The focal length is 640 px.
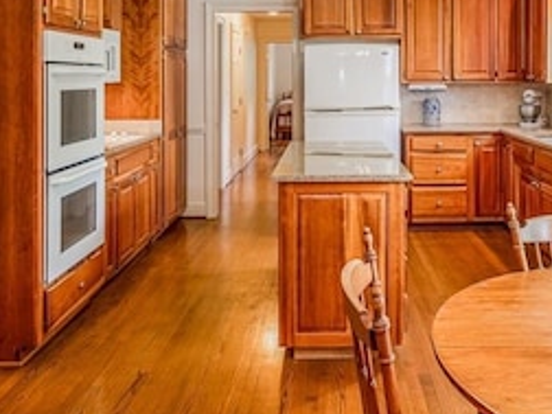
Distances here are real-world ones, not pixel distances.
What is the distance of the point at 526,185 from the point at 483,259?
781 millimetres

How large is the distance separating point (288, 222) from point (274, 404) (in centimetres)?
79

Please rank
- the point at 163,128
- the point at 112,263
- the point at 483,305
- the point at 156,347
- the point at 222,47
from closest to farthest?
the point at 483,305
the point at 156,347
the point at 112,263
the point at 163,128
the point at 222,47

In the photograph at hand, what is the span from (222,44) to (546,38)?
3.24 m

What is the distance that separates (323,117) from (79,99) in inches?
105

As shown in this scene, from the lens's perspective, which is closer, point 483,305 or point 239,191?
point 483,305

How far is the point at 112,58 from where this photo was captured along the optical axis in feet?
15.6

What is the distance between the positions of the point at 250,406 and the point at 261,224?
11.1ft

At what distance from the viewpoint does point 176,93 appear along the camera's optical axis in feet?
19.1

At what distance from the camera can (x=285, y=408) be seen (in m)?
2.82

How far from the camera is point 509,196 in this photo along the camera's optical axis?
573cm

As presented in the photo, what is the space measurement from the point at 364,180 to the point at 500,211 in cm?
322

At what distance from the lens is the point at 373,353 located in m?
1.36

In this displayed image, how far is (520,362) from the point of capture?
1.44 meters

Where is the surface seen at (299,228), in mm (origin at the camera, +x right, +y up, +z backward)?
(112, -90, -3111)

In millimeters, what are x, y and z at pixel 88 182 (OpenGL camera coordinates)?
(-1066, 155, -3731)

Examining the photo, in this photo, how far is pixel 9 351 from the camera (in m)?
3.20

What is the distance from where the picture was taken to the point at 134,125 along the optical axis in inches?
211

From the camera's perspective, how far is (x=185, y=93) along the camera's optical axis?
6.17 meters

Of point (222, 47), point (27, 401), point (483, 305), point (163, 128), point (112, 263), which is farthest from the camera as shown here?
point (222, 47)

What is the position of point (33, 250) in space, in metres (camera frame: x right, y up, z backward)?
(-1.14, -0.19, -3.14)

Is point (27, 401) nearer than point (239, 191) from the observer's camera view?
Yes

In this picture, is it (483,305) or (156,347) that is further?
(156,347)
